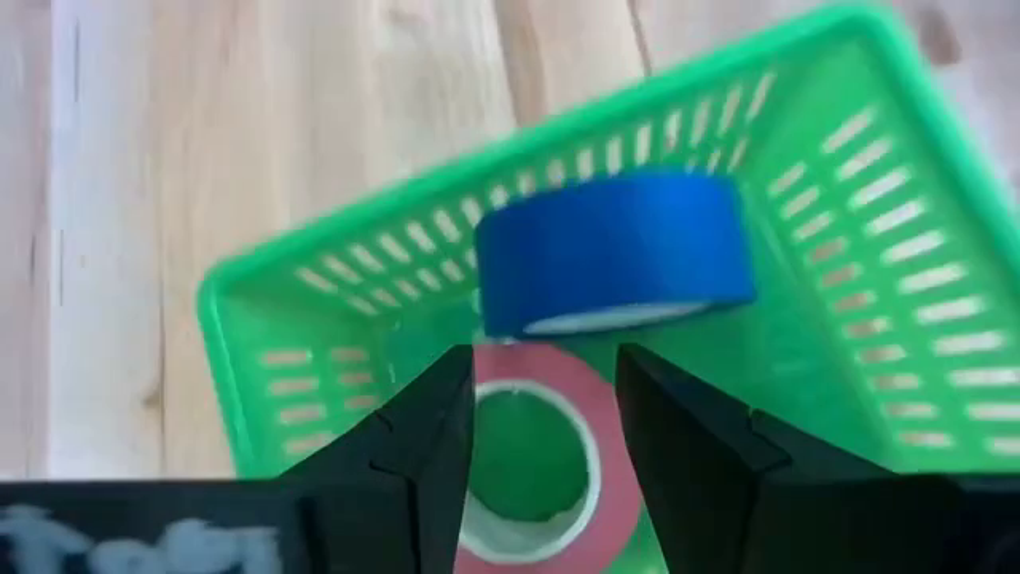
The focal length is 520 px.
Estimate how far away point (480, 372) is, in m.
0.132
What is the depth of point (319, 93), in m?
0.182
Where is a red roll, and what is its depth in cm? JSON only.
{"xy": [534, 480], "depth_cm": 14.4}
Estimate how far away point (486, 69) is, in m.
0.173
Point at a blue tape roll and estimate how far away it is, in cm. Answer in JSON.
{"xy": [614, 257], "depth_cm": 9.7}
